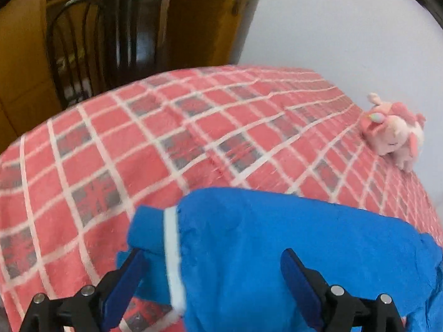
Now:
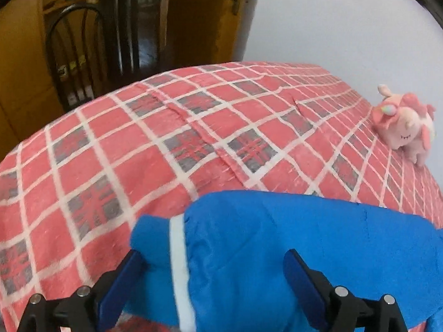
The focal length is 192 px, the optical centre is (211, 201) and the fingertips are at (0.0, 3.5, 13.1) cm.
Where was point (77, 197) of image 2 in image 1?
[81, 188]
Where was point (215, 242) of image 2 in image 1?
[202, 230]
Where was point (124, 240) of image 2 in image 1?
[123, 227]
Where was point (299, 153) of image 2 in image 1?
[283, 156]
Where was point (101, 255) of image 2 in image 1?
[102, 239]
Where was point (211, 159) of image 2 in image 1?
[203, 159]
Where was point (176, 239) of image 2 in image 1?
[169, 227]
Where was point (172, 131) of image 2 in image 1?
[168, 132]
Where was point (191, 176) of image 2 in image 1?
[184, 174]
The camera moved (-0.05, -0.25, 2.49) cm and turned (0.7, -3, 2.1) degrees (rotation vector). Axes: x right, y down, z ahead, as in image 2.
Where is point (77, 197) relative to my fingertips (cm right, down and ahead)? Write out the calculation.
Match in image 1: (81, 188)
Lens distortion: large, but it mostly cancels out here
Corrected for the turn = (81, 188) rotated by (-0.7, 3, -2.1) degrees = (95, 195)
Shift in x = 95 - 77 = 18 px
Pixels from centre = 95 - 211 = -116 px
Depth = (focal length * move right - pixels from centre * move ahead) / shift = (192 * (-0.05) - (-116) * 2.49) / 18 = (-9.6 - (-288.84)) / 18 = 279.24 / 18 = 15.5 cm
Right of the camera ~ -13.1 cm
Down from the camera ~ -0.4 cm
From the fingertips = (right, down, depth) - fingertips = (-13.1, -0.4, 15.5) - (0.0, 3.5, 13.1) = (-13.1, -3.9, 2.4) cm
Between the fingers? no
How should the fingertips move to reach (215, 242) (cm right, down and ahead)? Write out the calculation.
Match in image 1: (202, 230)
Lens distortion: small
Corrected for the turn = (202, 230) rotated by (-0.7, 3, -2.1) degrees = (213, 233)
Shift in y = 233 - 242 = -9 px, too small to triangulate
Depth ~ 13.1 cm
Right of the camera = (x - centre x) * depth / focal length = (215 - 211) * 13.1 / 192 = 0.3 cm
Down from the camera = (y - centre y) * depth / focal length = (242 - 201) * 13.1 / 192 = 2.8 cm
From the fingertips = (right, down, depth) - fingertips = (0.3, 2.8, 13.1) - (0.0, 3.5, 13.1) = (0.3, -0.7, 0.0) cm
Between the fingers? yes
